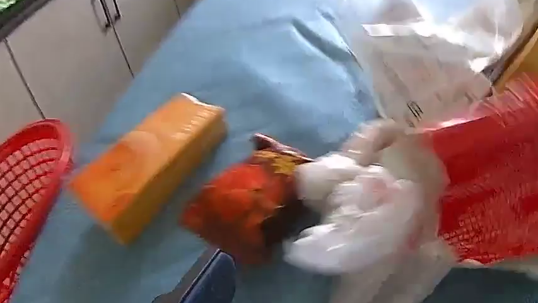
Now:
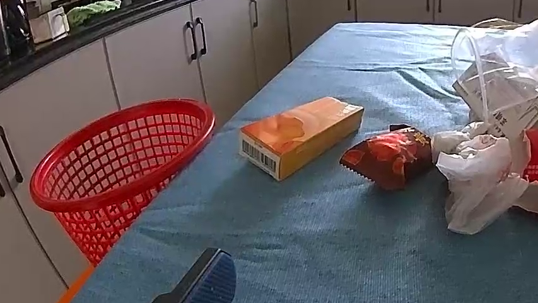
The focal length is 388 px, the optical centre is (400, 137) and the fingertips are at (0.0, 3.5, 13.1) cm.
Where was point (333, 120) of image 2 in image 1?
[180, 142]
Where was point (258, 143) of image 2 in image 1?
[87, 205]
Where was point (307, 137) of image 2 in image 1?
[144, 180]
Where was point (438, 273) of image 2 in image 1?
out of view
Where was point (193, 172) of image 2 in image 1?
[46, 237]
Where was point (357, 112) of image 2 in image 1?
[214, 119]
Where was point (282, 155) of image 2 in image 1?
[113, 220]
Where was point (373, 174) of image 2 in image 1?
[223, 241]
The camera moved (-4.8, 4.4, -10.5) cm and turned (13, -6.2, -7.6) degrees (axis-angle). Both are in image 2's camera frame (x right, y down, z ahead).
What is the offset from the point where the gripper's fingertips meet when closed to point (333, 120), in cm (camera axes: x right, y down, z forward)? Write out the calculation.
Same point in image 1: (180, 142)
Lens distortion: too large to triangulate
Depth by eye: about 30.6 cm
Right of the camera = (x - centre x) * depth / focal length = (333 - 400) * 30.6 / 388 = -5.3 cm
Down from the camera = (y - centre y) * depth / focal length = (120 - 137) * 30.6 / 388 = -1.3 cm
Offset = (right, down, depth) - fingertips = (-5.3, -1.3, 30.6) - (0.0, 3.5, 13.1) = (-5.3, -4.8, 17.5) cm
Would closing now pinch that exact spot? no
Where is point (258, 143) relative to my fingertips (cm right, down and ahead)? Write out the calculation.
Same point in image 1: (87, 205)
Lens distortion: too large to triangulate
Depth by eye: about 26.5 cm
Right of the camera: about -10.1 cm
Down from the camera: about 0.4 cm
Offset = (right, down, depth) - fingertips = (-10.1, 0.4, 26.5) - (0.0, 3.5, 13.1) = (-10.1, -3.1, 13.4) cm
Would closing now pinch that exact spot? no
